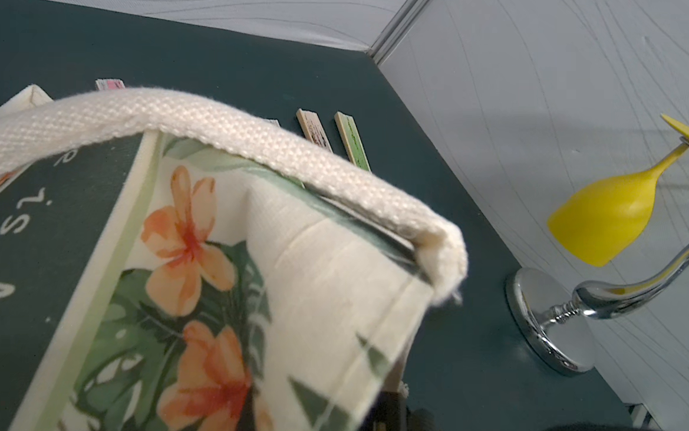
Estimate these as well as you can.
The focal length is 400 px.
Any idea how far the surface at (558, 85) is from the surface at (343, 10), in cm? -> 37 centimeters
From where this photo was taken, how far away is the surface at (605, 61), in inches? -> 26 inches
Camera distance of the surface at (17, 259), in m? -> 0.10 meters
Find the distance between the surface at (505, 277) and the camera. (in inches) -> 27 inches
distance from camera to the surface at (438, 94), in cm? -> 81 centimeters
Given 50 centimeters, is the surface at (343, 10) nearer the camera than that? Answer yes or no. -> no
